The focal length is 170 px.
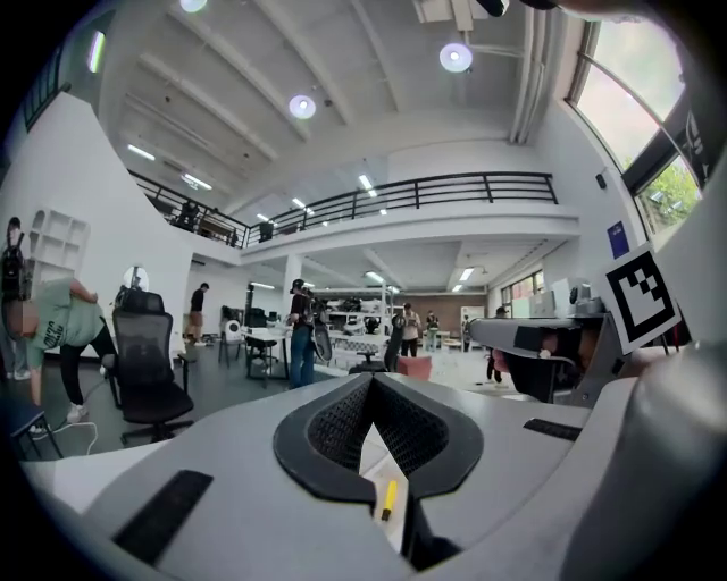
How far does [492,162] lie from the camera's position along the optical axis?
2348mm

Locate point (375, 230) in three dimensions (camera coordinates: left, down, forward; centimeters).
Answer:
(-12.6, -97.4, 274.8)

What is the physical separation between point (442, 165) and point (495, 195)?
46.02 inches

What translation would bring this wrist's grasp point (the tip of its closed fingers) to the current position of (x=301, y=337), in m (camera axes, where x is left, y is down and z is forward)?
(0.856, 0.563, 1.964)

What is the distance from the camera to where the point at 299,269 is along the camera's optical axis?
3.46 m

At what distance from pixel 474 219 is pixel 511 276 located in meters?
3.20

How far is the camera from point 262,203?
570.1 cm

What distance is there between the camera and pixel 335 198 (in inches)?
133.23

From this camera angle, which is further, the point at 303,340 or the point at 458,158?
the point at 458,158

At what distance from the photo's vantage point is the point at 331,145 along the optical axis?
3736 millimetres

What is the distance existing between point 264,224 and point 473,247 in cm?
542.0

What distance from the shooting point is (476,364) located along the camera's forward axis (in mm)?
4082

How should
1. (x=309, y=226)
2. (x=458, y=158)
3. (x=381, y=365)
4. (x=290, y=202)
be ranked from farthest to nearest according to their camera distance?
(x=290, y=202)
(x=309, y=226)
(x=458, y=158)
(x=381, y=365)

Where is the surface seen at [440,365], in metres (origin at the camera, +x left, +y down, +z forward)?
(-1.934, 2.048, 4.173)

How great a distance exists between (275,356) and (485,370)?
496.9 cm

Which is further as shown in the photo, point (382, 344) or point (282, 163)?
point (282, 163)

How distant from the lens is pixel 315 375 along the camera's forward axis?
290.8 centimetres

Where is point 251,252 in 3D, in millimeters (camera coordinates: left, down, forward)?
(3015, -968, 3911)

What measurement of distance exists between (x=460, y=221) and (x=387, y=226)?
112.5 centimetres

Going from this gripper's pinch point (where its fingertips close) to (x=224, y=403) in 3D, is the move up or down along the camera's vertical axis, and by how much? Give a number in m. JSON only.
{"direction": "down", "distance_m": 1.234}

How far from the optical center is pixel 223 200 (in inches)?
210.30

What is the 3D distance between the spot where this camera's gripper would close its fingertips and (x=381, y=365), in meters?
2.10

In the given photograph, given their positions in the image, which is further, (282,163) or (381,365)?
(282,163)

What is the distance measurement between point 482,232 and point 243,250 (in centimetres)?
541.2

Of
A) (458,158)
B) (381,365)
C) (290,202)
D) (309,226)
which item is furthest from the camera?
(290,202)

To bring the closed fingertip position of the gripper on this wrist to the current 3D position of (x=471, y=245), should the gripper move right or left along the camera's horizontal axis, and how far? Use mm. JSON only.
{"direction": "right", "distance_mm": 2062}

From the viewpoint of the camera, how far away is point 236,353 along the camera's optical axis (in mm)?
2919
